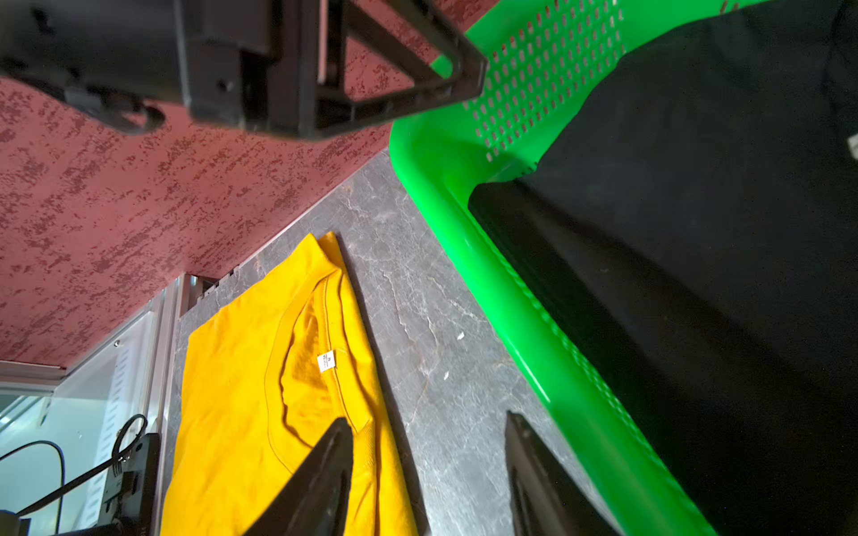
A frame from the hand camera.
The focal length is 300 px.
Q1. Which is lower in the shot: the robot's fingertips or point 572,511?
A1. Point 572,511 is lower in the shot.

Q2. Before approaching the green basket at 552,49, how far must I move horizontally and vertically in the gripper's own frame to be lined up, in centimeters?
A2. Shift 9.2 cm to the right and 12.1 cm up.

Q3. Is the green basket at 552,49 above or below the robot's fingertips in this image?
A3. The green basket at 552,49 appears above the robot's fingertips in the image.

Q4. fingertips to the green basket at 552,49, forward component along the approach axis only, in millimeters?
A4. Estimated 201 mm.

